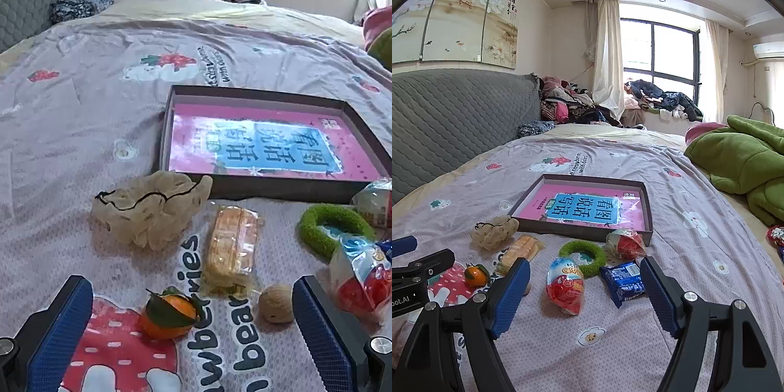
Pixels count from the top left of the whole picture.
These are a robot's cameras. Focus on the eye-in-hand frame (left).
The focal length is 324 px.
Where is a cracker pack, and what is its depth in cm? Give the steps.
Location: (232, 250)
Opposite edges: (205, 249), (255, 253)
Size in pixels = √((255 − 205)² + (253 − 249)²) = 50 px
True size ≈ 4.0 cm
Depth = focal length × true size / size in pixels = 324 × 4.0 / 50 = 25.9 cm
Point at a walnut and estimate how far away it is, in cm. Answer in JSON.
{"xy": [275, 303], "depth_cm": 21.7}
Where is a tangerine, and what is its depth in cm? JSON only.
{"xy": [167, 315], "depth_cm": 20.5}
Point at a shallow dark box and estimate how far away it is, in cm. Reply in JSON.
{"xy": [363, 131], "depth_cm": 44.7}
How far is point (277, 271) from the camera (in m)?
0.269
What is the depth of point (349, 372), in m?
0.066
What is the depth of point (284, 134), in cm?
45.4
